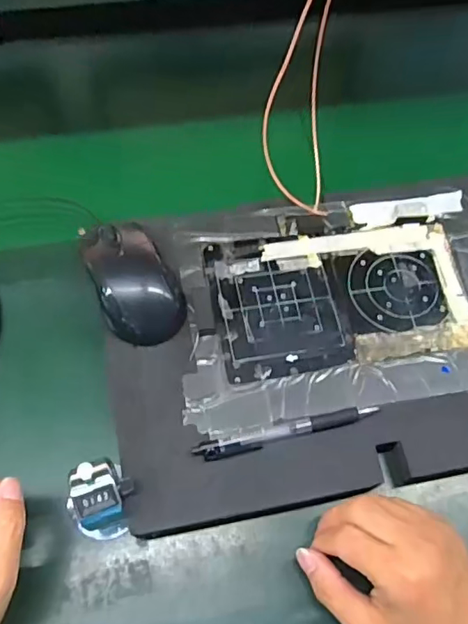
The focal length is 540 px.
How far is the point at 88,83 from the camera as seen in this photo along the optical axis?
73.5cm

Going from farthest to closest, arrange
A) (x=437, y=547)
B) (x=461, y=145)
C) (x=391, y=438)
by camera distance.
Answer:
(x=461, y=145)
(x=391, y=438)
(x=437, y=547)

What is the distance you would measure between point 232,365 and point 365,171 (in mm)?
449

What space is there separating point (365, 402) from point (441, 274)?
5.51 inches

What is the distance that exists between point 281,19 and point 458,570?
64.7 centimetres

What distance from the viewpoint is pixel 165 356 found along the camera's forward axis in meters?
0.415

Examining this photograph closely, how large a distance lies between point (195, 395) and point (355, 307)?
0.494 ft

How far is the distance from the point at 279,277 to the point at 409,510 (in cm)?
21.1

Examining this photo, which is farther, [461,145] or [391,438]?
[461,145]

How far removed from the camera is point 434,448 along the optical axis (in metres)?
0.388

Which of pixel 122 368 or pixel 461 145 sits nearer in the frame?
pixel 122 368

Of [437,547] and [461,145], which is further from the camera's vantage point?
[461,145]

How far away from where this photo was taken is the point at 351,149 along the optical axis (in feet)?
2.491

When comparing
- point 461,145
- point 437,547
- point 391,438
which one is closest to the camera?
point 437,547

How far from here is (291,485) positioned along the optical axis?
1.203 feet

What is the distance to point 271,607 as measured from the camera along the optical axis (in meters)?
0.350

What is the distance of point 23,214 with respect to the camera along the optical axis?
1.769 ft

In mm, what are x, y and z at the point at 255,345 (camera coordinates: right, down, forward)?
(18, 29, 423)

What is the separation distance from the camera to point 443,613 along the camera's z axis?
29.5 cm

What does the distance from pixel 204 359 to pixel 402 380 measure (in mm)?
155

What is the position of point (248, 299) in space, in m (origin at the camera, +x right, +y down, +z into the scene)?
(0.013, -0.006, 0.444)

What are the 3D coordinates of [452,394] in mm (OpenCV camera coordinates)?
(169, 66, 402)

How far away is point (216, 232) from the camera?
479 mm
